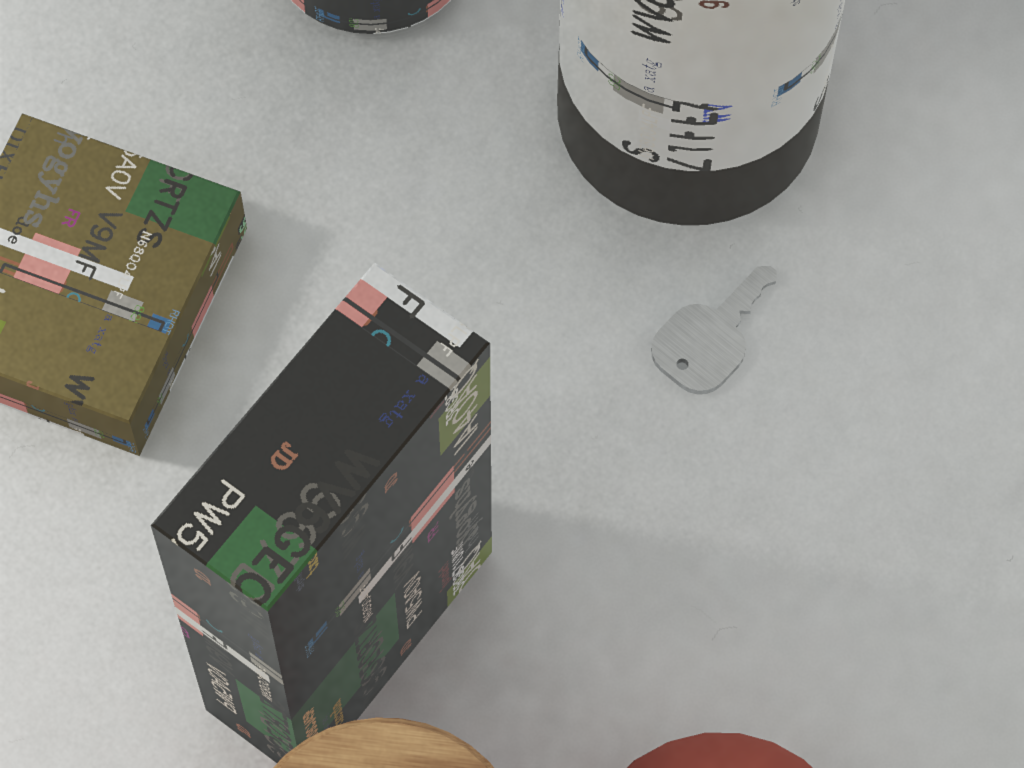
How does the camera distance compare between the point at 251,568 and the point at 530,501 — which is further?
the point at 530,501

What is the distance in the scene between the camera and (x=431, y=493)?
87.1cm

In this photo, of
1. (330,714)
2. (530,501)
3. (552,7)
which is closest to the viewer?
(330,714)

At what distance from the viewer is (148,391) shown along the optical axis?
3.201 feet

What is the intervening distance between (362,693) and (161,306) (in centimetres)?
14.0

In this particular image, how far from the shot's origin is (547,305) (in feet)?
3.33

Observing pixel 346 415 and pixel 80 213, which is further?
pixel 80 213

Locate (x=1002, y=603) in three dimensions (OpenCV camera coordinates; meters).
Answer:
(0.153, 0.069, 0.976)

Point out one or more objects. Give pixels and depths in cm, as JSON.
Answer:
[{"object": "key", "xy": [708, 337], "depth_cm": 100.7}]

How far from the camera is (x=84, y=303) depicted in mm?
983

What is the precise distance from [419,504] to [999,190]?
10.52 inches

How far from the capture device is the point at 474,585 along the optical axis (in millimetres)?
978

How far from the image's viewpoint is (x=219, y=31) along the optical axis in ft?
3.46

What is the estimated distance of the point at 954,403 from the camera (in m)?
1.00

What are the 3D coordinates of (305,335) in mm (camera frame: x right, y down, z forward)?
(-67, -16, 1011)

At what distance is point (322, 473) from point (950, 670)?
250 mm

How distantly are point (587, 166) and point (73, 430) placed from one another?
0.19 metres

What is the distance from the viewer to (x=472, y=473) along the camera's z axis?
0.90 m
